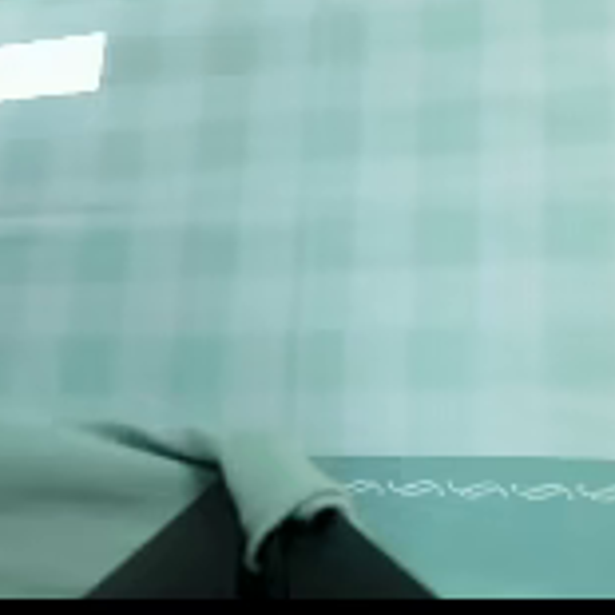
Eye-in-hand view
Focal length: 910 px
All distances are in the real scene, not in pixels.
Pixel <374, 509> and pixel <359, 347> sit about 0.101 m from each other.
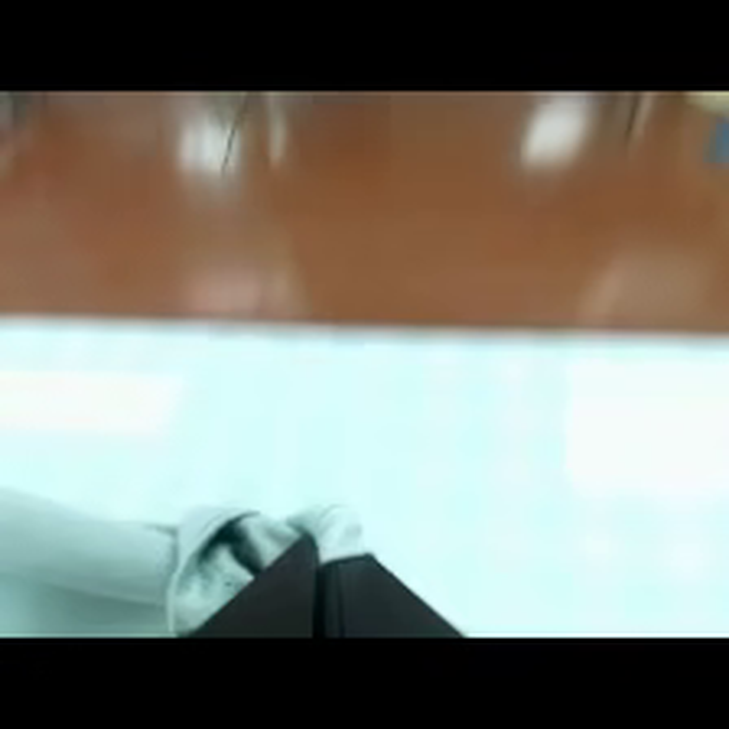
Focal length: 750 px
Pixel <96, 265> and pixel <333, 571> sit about 0.616 m from each other.
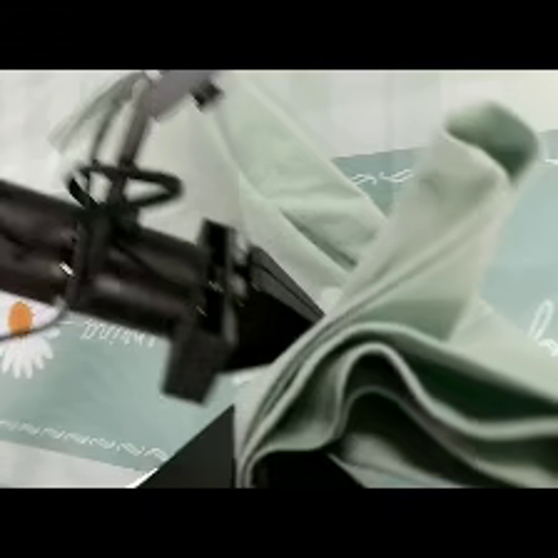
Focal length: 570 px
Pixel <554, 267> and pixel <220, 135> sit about 0.277 m from each other.
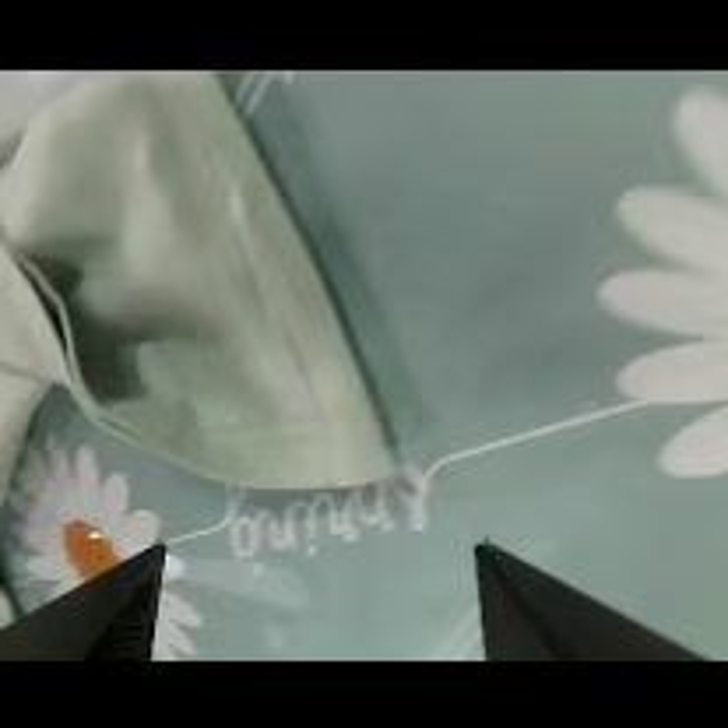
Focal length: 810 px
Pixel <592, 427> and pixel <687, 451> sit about 0.022 m from each other.
